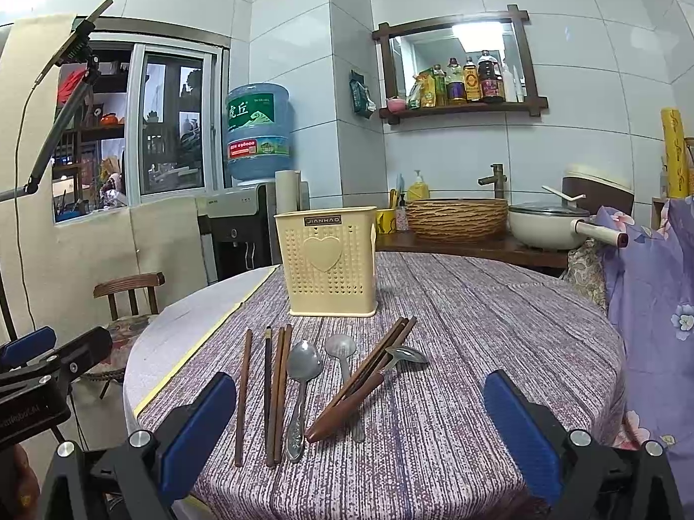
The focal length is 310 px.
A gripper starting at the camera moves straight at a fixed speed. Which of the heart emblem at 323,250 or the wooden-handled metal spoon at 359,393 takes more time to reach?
The heart emblem.
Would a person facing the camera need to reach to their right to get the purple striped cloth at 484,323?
No.
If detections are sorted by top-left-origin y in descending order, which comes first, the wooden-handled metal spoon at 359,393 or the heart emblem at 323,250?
The wooden-handled metal spoon.
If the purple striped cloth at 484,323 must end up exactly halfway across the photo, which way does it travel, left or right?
Left.
